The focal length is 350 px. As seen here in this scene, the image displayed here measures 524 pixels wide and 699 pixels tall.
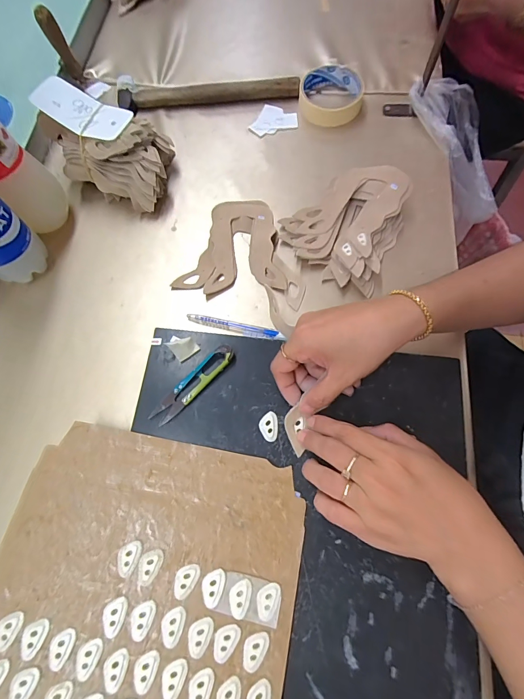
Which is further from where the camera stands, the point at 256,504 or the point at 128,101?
the point at 128,101

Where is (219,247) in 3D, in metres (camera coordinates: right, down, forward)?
(-0.050, -0.119, 0.408)

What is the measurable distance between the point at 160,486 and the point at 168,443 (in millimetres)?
36

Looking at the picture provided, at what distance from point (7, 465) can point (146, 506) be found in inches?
6.40

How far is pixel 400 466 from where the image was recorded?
24.8 cm

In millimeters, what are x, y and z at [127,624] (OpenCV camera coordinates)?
(-102, 208, 264)

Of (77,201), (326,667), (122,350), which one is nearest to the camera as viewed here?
(326,667)

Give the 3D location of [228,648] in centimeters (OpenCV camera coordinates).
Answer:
(-2.5, 22.2, 26.0)

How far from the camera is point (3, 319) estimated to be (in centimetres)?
38.5

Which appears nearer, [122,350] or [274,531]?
[274,531]

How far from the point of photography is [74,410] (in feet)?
1.175

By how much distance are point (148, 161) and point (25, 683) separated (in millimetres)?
478

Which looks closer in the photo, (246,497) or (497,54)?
(246,497)

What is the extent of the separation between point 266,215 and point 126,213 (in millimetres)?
174

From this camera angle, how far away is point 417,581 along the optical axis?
28.1 cm

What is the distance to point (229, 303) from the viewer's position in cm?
39.0

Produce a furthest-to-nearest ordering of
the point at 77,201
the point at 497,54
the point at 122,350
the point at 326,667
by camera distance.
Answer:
the point at 497,54, the point at 77,201, the point at 122,350, the point at 326,667

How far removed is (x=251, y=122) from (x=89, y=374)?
1.271 ft

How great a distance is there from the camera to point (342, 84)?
0.492 metres

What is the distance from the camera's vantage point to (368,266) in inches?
14.90

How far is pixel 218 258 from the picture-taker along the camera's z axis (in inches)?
15.94

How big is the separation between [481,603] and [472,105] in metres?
0.644

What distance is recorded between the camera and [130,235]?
0.427m
